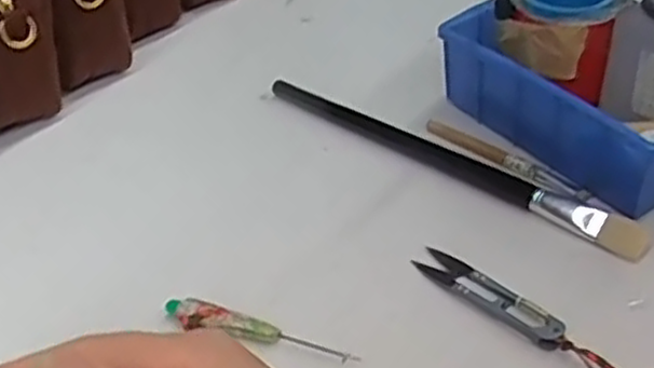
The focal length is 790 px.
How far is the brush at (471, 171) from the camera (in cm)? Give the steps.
Opposite edges: (280, 79), (648, 252)
Actual size across the line of sight ≈ 27.3 cm
Apparent size = √((648 − 280)² + (252 − 79)²) = 407 px
Depth = focal length × actual size ÷ apparent size = 790 × 27.3 ÷ 407 = 53.0 cm
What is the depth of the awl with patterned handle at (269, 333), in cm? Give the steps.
Opposite edges: (170, 318), (357, 356)
Actual size across the line of sight ≈ 10.4 cm
Apparent size = √((357 − 170)² + (356 − 318)²) = 191 px
Depth = focal length × actual size ÷ apparent size = 790 × 10.4 ÷ 191 = 43.0 cm
